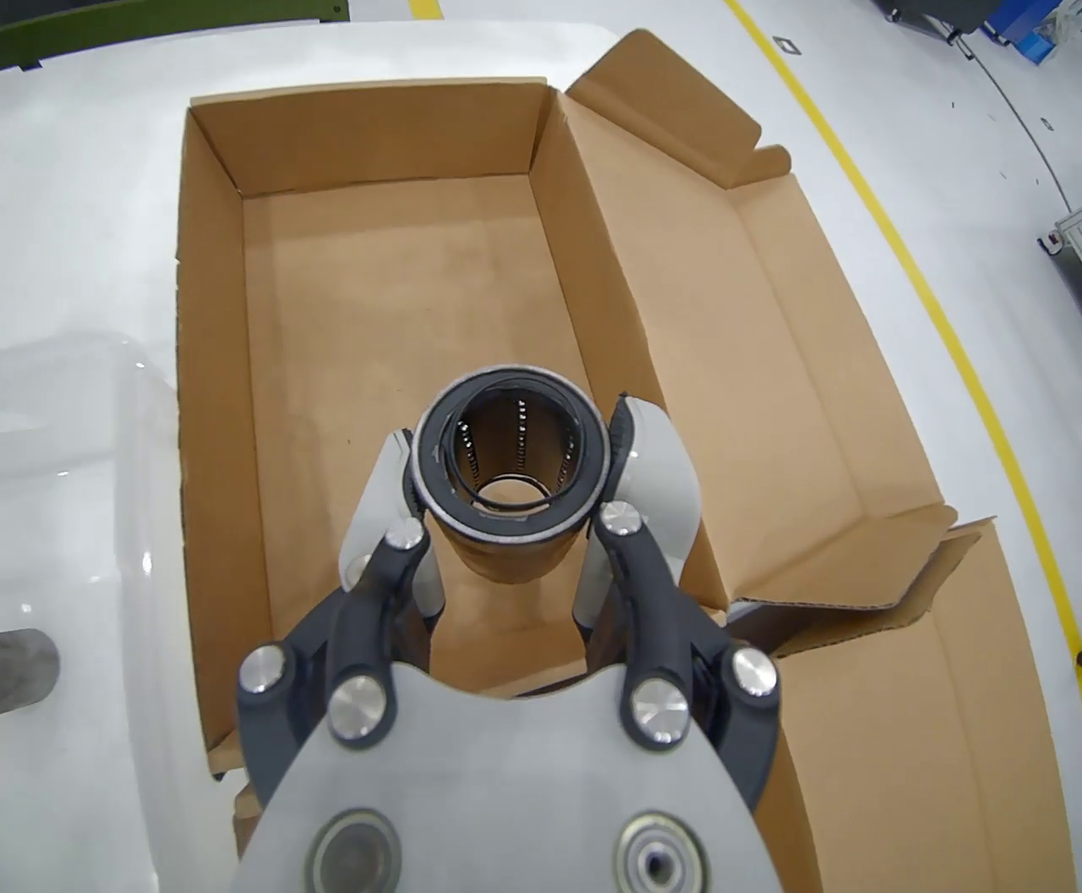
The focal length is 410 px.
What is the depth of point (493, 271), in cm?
28.0
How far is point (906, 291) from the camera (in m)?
1.296
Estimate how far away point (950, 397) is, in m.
1.194
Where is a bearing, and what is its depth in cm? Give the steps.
Location: (516, 524)
Edges: (436, 520), (598, 411)
Size in the image = √((598 - 436)² + (520 - 411)²) = 195 px
Actual size ≈ 5.1 cm
Distance from the camera = focal length × actual size / size in the image = 410 × 5.1 / 195 = 10.7 cm
